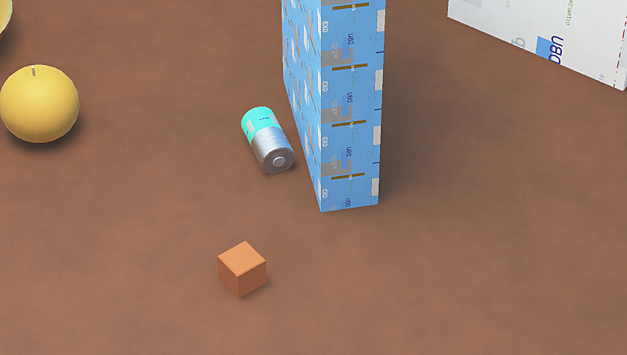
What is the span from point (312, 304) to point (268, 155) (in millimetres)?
163

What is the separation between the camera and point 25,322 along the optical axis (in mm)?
1206

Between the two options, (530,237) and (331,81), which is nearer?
(331,81)

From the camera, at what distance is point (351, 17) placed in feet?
3.774

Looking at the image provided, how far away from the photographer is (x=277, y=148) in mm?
1311

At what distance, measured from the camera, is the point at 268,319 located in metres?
1.207

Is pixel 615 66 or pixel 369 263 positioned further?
pixel 615 66

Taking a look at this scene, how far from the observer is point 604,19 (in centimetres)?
137.8

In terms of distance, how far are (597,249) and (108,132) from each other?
0.472 meters

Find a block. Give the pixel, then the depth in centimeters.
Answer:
(242,269), 120.8 centimeters

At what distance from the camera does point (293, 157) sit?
1.327 m

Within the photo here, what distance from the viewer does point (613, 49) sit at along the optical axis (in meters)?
1.393

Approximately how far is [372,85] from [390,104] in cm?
20.2

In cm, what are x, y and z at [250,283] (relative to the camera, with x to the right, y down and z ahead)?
(-5.4, 9.0, 122.1)

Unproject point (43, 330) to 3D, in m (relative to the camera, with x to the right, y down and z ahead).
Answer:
(-0.225, 0.128, 1.199)

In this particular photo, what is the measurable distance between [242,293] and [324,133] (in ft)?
0.505

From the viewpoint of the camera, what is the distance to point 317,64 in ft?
3.921
